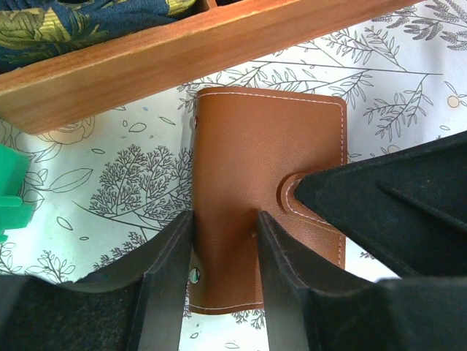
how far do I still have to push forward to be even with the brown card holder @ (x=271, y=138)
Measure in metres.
0.030 meters
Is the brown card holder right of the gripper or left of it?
Right
